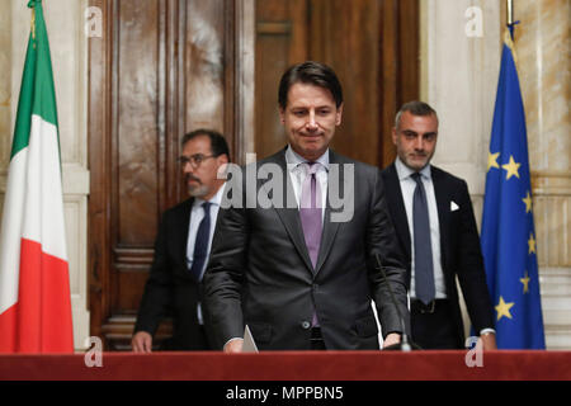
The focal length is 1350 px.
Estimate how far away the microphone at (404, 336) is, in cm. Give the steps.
Edges: (376, 254), (418, 350)
Actual size across the view ~ 21.9 cm
Size in the image = sqrt((418 - 376)**2 + (350 - 254)**2) = 105 px
Distance from the camera = focal length * actual size / size in the image = 1350 * 21.9 / 105 = 281.6 cm
